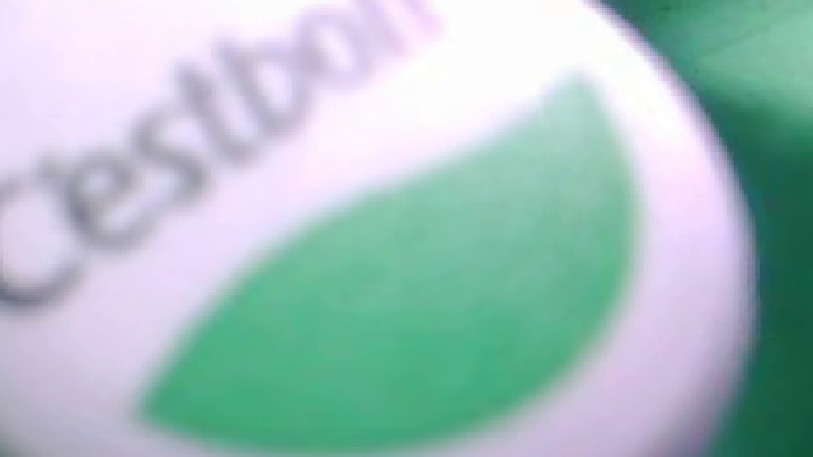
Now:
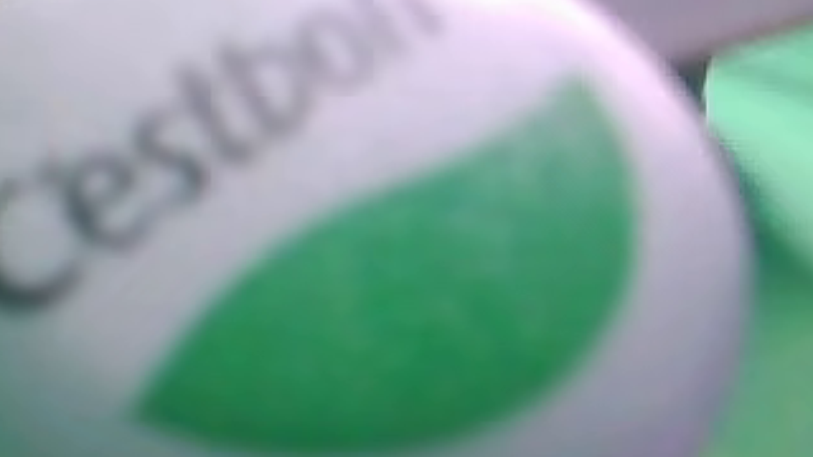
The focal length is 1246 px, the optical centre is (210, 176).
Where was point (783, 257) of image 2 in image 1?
out of view
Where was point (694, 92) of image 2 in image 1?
out of view
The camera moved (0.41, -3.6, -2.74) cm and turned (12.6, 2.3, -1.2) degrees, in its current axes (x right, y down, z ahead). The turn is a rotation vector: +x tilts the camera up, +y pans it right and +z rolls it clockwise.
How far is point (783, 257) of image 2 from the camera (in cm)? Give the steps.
Same point in image 1: out of view, so can't triangulate
Depth ≈ 62.1 cm
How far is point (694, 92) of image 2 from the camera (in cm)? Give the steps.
Same point in image 1: out of view, so can't triangulate
Depth ≈ 71.3 cm
